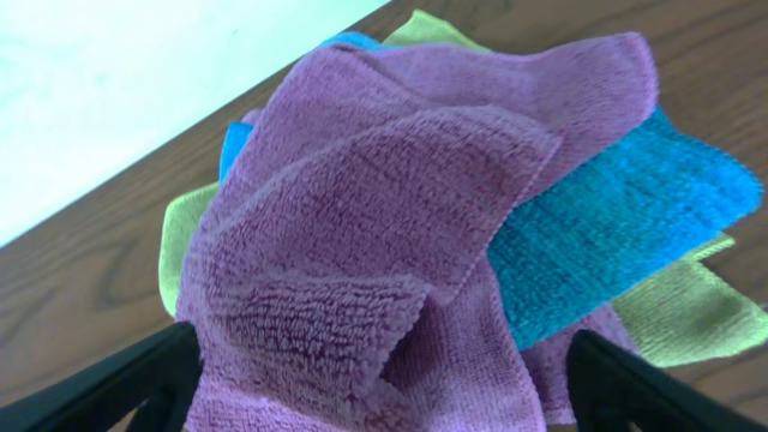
Q1. how should the end effector move to reach the blue cloth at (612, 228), relative to itself
Give it in cm. Round it.
A1. right: 8 centimeters; up: 1 centimeter; forward: 5 centimeters

